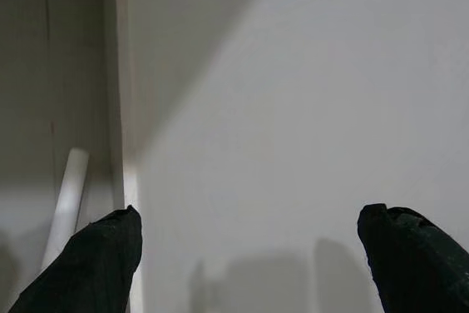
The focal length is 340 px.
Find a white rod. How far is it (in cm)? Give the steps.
Pixel: (66, 204)
Opposite edges: (55, 208), (78, 214)
Apparent size = sqrt((78 - 55)^2 + (214 - 208)^2) = 24 px
Real size: about 3.4 cm
Distance from the camera = focal length * real size / apparent size = 340 * 3.4 / 24 = 48.2 cm
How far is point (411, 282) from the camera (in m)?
0.076
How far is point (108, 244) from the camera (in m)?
0.079
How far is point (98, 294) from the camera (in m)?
0.073
